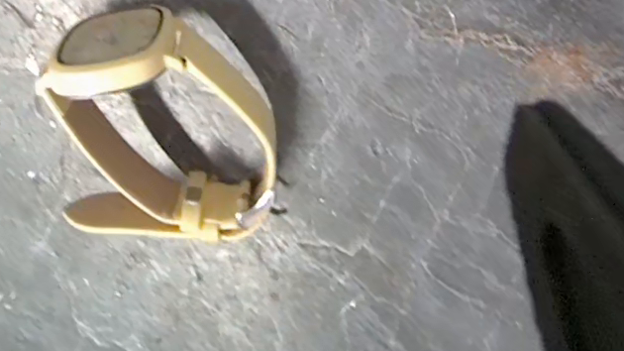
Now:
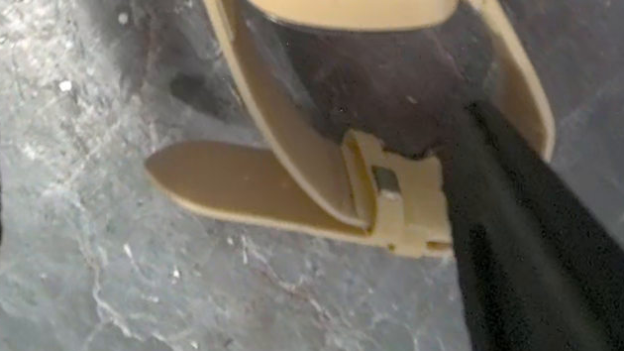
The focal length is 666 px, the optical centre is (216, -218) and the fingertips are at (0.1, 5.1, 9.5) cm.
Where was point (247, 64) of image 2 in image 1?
[86, 136]
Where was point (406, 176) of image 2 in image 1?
[209, 191]
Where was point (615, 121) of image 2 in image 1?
[353, 134]
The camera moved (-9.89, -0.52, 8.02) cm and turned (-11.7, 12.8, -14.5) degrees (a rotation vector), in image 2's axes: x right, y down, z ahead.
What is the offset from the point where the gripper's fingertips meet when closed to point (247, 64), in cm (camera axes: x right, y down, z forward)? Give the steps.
In image 1: (86, 136)
Lens distortion: small
With the camera's turn undone = (86, 136) rotated by (11.7, -12.8, 14.5) degrees = (-131, -62)
Parallax in x = -131 − 247 = -378 px
Pixels from centre = -131 − 216 = -347 px
Depth = (focal length × move right − pixels from centre × move ahead) ÷ parallax = (666 × (-9.89) − (-347) × 8.02) ÷ (-378) = (-6586.74 − (-2782.94)) ÷ (-378) = -3803.8 ÷ (-378) = 10.1 cm
Right of the camera ≈ 0.5 cm
Down from the camera ≈ 4.0 cm
Offset = (right, down, depth) − fingertips = (0.5, 4.0, 10.1) − (0.1, 5.1, 9.5) = (0.4, -1.1, 0.6) cm
Between the fingers? maybe
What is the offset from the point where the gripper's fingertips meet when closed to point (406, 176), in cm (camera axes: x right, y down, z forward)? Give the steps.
In image 1: (209, 191)
Lens distortion: small
With the camera's turn undone = (209, 191) rotated by (11.7, -12.8, 14.5) degrees = (-15, 4)
Parallax in x = -15 − 406 = -421 px
Pixels from centre = -15 − 216 = -231 px
Depth = (focal length × move right − pixels from centre × move ahead) ÷ parallax = (666 × (-9.89) − (-231) × 8.02) ÷ (-421) = (-6586.74 − (-1852.62)) ÷ (-421) = -4734.12 ÷ (-421) = 11.2 cm
Right of the camera ≈ 3.2 cm
Down from the camera ≈ 6.2 cm
Offset = (right, down, depth) − fingertips = (3.2, 6.2, 11.2) − (0.1, 5.1, 9.5) = (3.1, 1.1, 1.7) cm
Between the fingers? no
